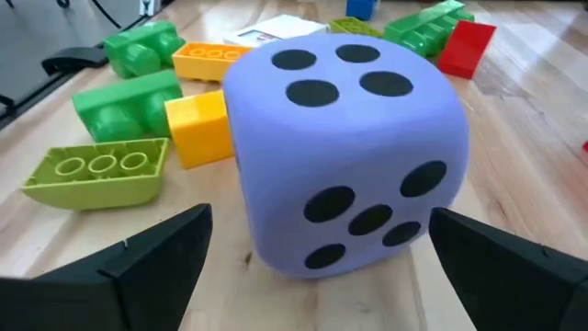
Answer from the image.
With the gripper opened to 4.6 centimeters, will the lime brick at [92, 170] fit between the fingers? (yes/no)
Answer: yes
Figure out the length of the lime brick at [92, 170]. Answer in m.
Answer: 0.066 meters
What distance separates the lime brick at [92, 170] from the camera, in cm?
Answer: 15.1 centimeters
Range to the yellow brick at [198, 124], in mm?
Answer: 164 millimeters
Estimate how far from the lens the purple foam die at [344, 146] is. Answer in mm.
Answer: 81 millimeters
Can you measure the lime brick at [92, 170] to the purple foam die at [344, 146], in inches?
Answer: 5.4 inches
